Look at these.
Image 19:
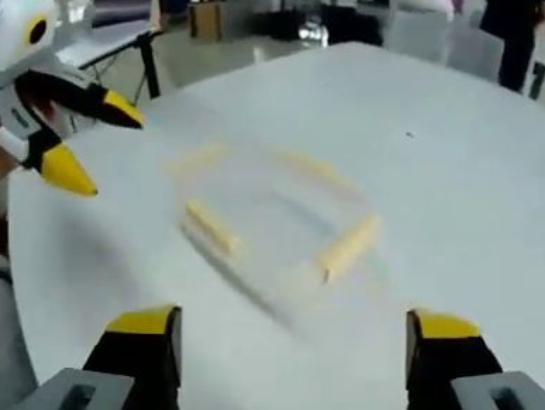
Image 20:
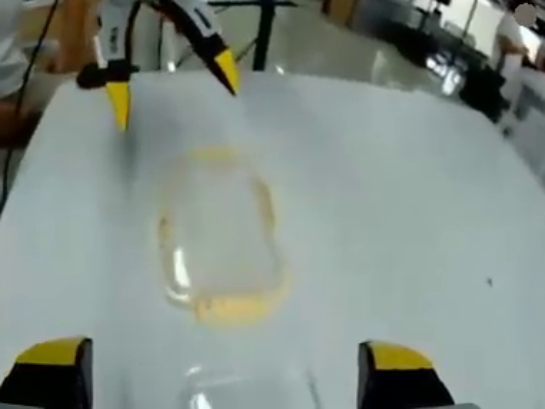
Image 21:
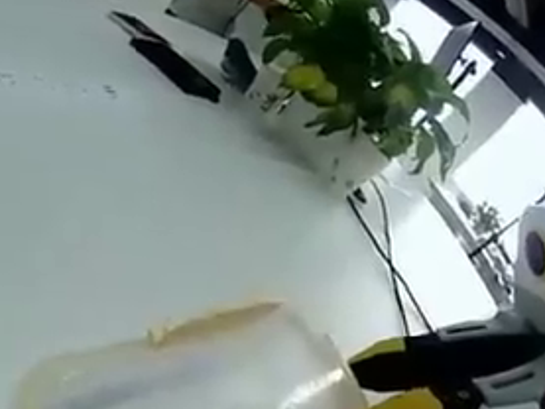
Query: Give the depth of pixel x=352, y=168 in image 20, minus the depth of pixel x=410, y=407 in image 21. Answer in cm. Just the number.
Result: 24.8
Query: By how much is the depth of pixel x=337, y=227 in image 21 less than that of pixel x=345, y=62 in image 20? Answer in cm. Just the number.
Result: 235.5
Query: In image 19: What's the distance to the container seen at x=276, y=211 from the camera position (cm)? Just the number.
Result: 32.9
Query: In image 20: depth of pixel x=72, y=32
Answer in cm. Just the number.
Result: 62.5
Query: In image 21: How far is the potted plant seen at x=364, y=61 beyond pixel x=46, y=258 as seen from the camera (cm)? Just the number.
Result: 41.0
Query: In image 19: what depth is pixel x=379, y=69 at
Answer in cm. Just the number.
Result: 72.6
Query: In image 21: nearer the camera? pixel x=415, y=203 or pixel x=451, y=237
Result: pixel x=415, y=203
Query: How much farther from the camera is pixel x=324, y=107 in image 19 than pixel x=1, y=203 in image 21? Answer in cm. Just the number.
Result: 30.5
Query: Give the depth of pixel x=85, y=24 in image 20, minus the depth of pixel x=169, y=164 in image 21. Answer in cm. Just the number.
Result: 23.9
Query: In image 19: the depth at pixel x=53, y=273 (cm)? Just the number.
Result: 26.6
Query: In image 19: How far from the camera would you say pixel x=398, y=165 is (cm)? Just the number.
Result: 38.4
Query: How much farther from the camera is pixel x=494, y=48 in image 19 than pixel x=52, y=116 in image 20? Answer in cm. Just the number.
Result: 35.4
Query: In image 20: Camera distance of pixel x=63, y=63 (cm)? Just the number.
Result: 68.2
